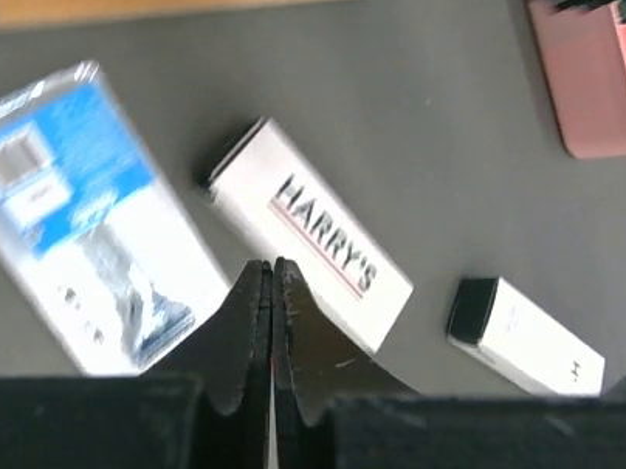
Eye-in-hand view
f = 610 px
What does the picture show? A dark gripper is above a grey surface with two white boxes, a clear package with a blue label, and part of a pink object.
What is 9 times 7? 63
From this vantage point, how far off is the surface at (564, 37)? 22.5 inches
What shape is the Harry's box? A rectangular box
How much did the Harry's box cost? I can't tell its price from the photo.
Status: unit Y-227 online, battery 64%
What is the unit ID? Y-227
